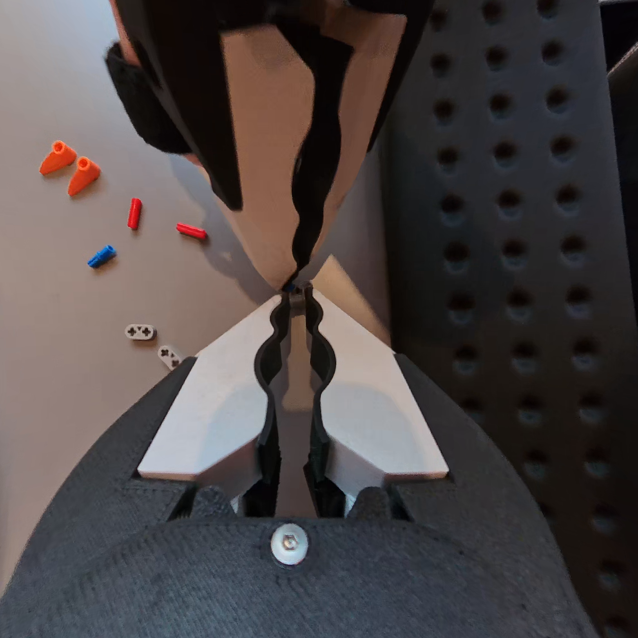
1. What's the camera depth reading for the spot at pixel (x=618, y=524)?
The camera's distance to the spot at pixel (x=618, y=524) comes out to 133 millimeters.
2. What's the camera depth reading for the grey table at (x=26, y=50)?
The camera's distance to the grey table at (x=26, y=50) comes out to 175 millimeters.
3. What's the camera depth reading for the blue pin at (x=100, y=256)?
The camera's distance to the blue pin at (x=100, y=256) comes out to 162 millimeters.
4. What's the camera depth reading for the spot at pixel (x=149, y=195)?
The camera's distance to the spot at pixel (x=149, y=195) comes out to 169 millimeters.
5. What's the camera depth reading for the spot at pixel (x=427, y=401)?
The camera's distance to the spot at pixel (x=427, y=401) comes out to 82 millimeters.
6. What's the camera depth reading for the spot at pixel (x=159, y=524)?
The camera's distance to the spot at pixel (x=159, y=524) comes out to 50 millimeters.
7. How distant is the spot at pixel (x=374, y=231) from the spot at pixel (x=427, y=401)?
Straight-line distance, the spot at pixel (x=427, y=401) to the spot at pixel (x=374, y=231): 106 millimeters.
